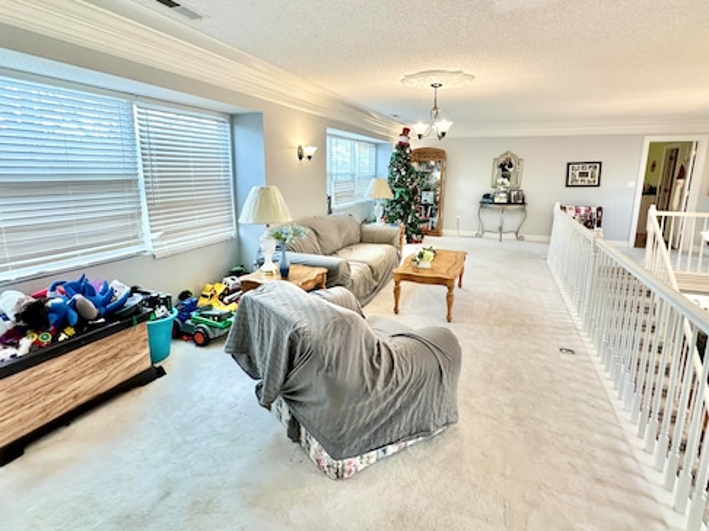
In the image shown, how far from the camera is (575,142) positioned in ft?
23.6

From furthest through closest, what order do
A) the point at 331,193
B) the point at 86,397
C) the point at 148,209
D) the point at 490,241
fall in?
1. the point at 490,241
2. the point at 331,193
3. the point at 148,209
4. the point at 86,397

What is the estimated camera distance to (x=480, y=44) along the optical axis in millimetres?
2677

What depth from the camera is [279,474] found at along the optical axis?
1.94 m

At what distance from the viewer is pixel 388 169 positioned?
7.49 meters

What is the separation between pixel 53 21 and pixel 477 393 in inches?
135

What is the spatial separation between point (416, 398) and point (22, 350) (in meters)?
2.11

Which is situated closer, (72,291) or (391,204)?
(72,291)

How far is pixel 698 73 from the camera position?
3.40m

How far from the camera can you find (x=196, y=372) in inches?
112

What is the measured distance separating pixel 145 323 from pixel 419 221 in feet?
19.2

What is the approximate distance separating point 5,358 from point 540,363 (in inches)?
135

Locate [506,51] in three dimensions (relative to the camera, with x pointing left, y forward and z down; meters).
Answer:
(-1.18, 2.84, -1.67)

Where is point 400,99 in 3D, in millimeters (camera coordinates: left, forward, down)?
(-615, 4923, -2233)

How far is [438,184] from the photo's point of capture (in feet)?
27.3

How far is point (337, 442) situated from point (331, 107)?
14.3ft

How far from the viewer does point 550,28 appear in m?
2.36

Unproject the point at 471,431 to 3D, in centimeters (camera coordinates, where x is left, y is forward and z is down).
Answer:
(-67, 226, 94)

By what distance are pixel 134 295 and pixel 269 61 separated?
7.29 feet

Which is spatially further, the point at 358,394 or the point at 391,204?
the point at 391,204

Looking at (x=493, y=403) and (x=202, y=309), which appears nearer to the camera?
(x=493, y=403)

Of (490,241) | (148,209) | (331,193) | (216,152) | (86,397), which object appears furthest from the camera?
(490,241)

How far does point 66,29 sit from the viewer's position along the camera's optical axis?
2.08 m
